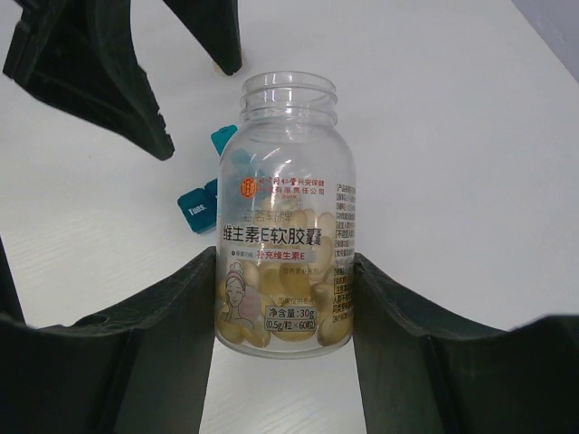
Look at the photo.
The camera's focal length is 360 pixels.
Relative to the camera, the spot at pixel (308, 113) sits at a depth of 0.117 meters.
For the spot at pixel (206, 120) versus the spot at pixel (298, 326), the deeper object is the spot at pixel (206, 120).
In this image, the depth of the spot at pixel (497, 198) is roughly 0.400 meters.
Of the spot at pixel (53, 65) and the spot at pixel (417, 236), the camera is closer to the spot at pixel (53, 65).
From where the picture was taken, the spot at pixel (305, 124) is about 0.117 meters away.
